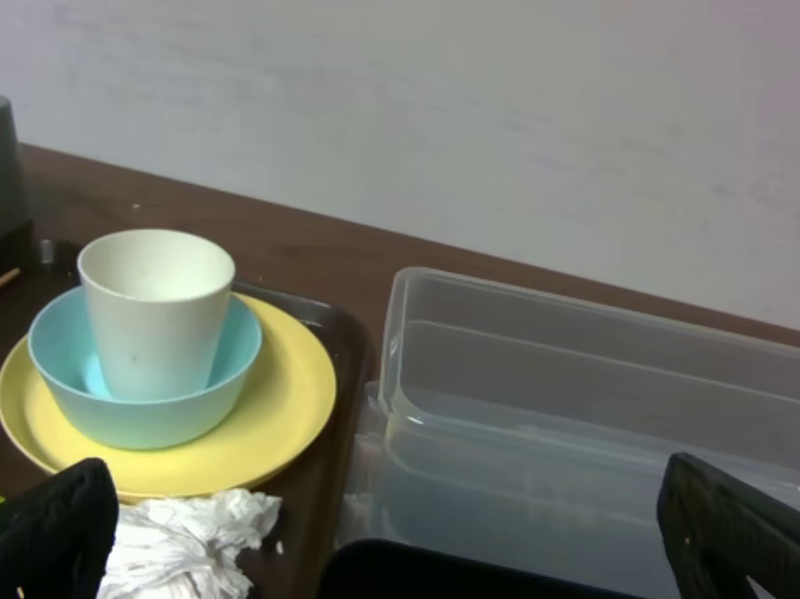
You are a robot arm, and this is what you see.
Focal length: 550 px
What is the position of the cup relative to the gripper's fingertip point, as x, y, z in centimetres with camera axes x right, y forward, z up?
(-12.2, 21.0, 5.2)
